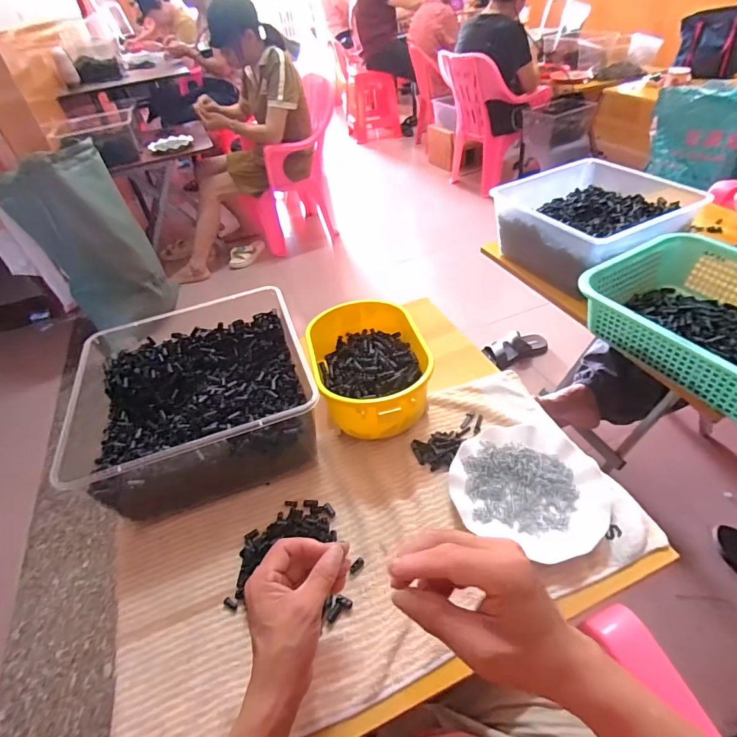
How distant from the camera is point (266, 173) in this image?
1968 millimetres

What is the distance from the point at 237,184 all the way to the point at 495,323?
4.532 ft

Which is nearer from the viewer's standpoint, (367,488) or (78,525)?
(367,488)

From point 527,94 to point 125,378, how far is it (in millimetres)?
2360

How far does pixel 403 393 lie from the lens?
55.4 centimetres

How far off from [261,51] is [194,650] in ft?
7.051

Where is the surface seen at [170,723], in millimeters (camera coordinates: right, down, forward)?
(-187, 335, 406)

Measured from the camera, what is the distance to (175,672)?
1.410 ft

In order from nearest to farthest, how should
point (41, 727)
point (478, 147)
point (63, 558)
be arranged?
point (41, 727), point (63, 558), point (478, 147)

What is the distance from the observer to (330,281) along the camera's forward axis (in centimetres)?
225.1

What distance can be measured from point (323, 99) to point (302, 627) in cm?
223.3

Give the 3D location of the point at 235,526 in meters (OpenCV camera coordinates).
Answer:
(-0.168, 0.200, 0.545)

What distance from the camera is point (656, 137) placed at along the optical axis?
1549 mm

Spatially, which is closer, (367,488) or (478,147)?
(367,488)

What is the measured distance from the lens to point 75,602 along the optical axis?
0.987m

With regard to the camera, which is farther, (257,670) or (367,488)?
(367,488)

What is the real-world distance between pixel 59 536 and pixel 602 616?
125.0 cm

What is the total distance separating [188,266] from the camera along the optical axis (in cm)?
201.5

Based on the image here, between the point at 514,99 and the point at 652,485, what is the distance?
1.984 m

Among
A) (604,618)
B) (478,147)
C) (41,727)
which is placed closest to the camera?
(604,618)

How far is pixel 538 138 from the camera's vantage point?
2.166m

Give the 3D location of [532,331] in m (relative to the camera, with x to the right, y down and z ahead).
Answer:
(0.571, -0.130, 1.494)

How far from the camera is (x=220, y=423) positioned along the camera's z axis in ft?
1.810
